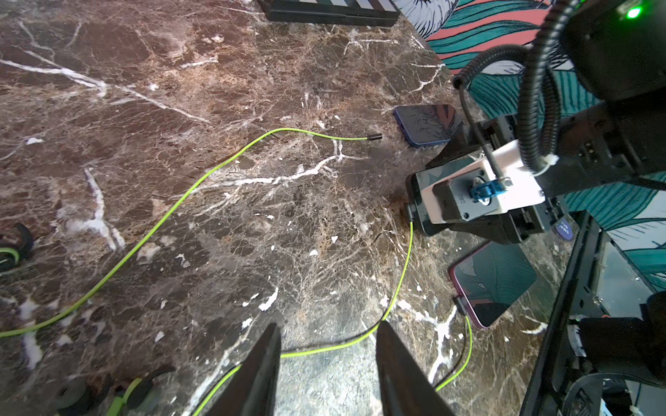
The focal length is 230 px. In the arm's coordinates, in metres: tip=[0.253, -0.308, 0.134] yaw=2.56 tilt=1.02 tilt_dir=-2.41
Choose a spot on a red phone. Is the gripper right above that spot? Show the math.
Red phone: at (493, 275)
Going straight down, the gripper lands at: (272, 335)
Error right in the picture ≈ 0.281 m
Error up in the picture ≈ 0.065 m
Picture right, in the arm's axes = (cos(yaw), sin(yaw)) = (cos(2.56), sin(2.56)) = (-0.836, 0.549)
Picture up, in the arm's axes = (-sin(yaw), cos(yaw)) = (-0.549, -0.836)
Move = error right × picture right + error up × picture up = 0.281 × (-0.836, 0.549) + 0.065 × (-0.549, -0.836) = (-0.271, 0.100) m
Goal = tip + move = (0.253, -0.308) + (-0.271, 0.100) = (-0.018, -0.208) m
Length of the move = √((-0.271)² + 0.100²) = 0.289 m
Lined up (within 0.02 m)? 0.289 ≥ 0.02, so no
